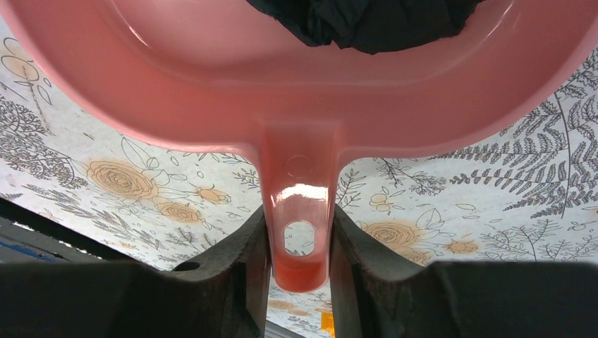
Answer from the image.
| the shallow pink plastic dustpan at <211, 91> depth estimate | 10.6 cm |
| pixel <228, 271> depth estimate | 6.8 cm |
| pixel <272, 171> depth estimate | 10.2 cm |
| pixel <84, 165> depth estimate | 17.4 cm |
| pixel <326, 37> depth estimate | 9.5 cm |
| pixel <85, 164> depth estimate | 17.3 cm |
